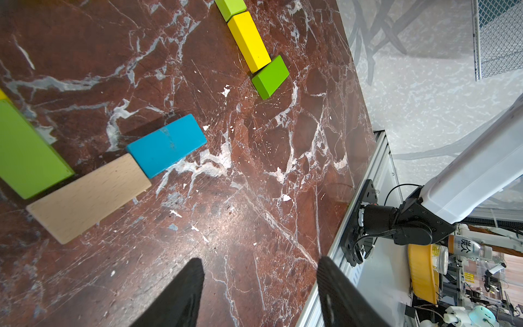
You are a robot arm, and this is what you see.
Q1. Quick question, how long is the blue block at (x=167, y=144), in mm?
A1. 59 mm.

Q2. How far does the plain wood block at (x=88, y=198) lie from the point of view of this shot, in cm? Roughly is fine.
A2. 12 cm.

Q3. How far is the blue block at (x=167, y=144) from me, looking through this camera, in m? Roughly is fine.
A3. 0.16 m.

